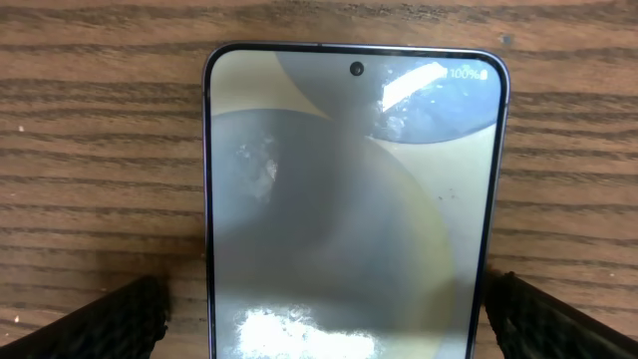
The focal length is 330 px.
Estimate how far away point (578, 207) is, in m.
0.093
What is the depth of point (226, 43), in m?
0.085
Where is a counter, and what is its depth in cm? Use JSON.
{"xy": [100, 150], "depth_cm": 9.0}
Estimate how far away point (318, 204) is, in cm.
8.5
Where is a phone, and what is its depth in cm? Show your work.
Pixel: (355, 199)
Edge pixels: (205, 200), (494, 200)
Size in pixels = 494 − 205 = 289 px
Actual size ≈ 7.6 cm
Distance = focal length × actual size / size in pixels = 330 × 7.6 / 289 = 8.7 cm
